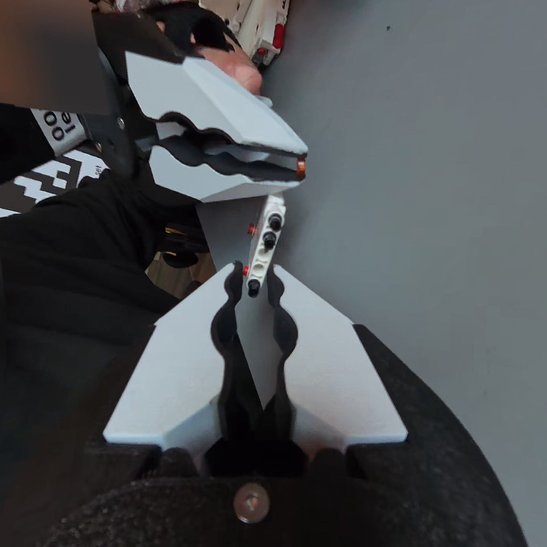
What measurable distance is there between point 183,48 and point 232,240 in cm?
14.2

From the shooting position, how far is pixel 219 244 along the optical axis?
295 mm

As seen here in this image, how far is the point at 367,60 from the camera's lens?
155 mm

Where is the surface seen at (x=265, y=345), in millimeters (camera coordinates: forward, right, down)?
(193, -6, 48)

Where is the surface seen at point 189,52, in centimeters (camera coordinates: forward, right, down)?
(13.7, -3.8, -9.6)

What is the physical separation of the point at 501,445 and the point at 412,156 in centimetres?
10.2

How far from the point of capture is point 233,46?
19.8 cm

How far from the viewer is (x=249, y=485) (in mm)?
49

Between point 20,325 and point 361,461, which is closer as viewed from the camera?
point 361,461

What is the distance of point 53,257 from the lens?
326mm

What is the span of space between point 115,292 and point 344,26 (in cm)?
32.5

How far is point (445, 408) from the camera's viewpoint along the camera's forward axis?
2.71 inches

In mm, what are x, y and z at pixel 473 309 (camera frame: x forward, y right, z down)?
(94, 61, 12)

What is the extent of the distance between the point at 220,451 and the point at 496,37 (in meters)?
0.258

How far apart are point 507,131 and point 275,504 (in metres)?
0.117

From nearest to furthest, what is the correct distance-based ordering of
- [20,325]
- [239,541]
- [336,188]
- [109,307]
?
1. [239,541]
2. [336,188]
3. [20,325]
4. [109,307]

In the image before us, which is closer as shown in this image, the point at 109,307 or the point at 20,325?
the point at 20,325

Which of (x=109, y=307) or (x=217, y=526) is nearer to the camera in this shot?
(x=217, y=526)

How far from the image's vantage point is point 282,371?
7.7 cm

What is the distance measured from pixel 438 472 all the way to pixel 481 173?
89 mm

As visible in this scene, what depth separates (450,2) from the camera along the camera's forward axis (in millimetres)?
122

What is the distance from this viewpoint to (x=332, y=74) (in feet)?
0.585

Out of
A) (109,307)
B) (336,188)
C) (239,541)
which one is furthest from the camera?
(109,307)
